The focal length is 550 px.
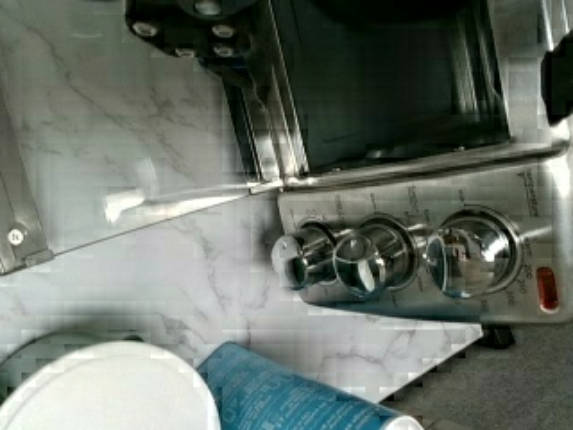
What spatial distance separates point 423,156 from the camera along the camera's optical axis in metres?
0.28

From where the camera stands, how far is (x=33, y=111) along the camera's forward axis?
0.31m

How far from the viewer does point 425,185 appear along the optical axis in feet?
0.90

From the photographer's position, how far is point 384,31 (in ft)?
1.37

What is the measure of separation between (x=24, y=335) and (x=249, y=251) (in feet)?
0.49

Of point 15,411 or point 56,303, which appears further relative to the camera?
point 56,303

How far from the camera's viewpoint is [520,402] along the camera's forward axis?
0.43m

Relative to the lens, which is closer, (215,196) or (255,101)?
(255,101)

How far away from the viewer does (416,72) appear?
1.434 ft

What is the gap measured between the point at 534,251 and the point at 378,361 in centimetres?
23.8

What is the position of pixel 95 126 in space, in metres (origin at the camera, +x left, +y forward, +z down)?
(0.112, 0.328, -0.052)

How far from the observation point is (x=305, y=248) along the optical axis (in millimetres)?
329

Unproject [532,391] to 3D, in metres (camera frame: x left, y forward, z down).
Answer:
(-0.197, 0.443, 0.141)

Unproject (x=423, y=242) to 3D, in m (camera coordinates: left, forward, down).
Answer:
(-0.071, 0.284, 0.014)

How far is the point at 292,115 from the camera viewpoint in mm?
342

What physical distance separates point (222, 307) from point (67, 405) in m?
0.14

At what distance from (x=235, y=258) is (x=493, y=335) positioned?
11.17 inches

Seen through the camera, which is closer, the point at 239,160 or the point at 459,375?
the point at 239,160

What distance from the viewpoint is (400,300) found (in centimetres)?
30.4

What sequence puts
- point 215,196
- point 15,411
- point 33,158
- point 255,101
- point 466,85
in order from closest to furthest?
point 15,411 < point 33,158 < point 255,101 < point 215,196 < point 466,85

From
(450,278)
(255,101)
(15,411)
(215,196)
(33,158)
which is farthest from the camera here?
(215,196)

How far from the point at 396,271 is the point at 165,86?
0.18m

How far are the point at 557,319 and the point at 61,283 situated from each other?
26.3 centimetres
